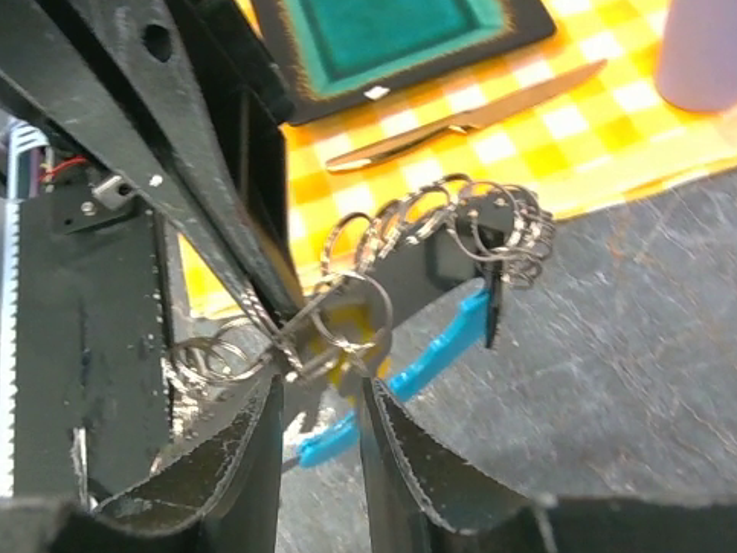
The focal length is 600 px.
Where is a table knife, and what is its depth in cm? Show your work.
Position in the image: (470, 119)
Opposite edges: (331, 171), (597, 73)
Apparent size = sqrt((597 - 331)**2 + (171 - 73)**2) = 283 px
True size ~ 20.3 cm
Depth = focal length * true size / apparent size = 600 * 20.3 / 283 = 43.0 cm
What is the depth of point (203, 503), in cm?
7.8
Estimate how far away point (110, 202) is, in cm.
46.3
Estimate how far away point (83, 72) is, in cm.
14.9
